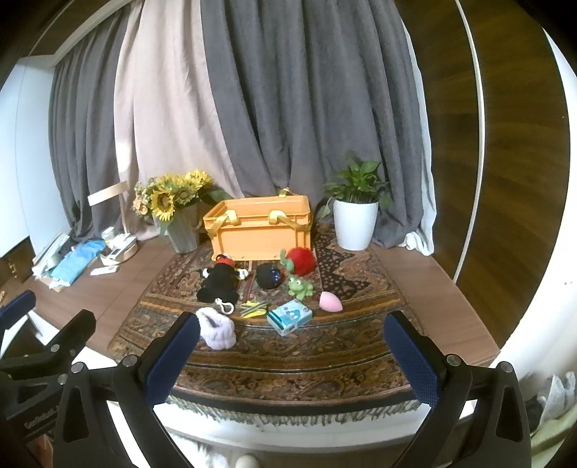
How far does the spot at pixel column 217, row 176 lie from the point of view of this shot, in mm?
About 746 millimetres from the camera.
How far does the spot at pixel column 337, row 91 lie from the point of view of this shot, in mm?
About 562 millimetres from the camera.
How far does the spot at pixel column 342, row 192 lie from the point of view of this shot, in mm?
About 621 millimetres from the camera.
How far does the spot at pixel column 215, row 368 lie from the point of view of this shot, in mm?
About 326 millimetres from the camera.
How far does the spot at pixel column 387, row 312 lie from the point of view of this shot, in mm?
About 428 millimetres from the camera.
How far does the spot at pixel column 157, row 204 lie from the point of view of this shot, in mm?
About 561 millimetres from the camera.
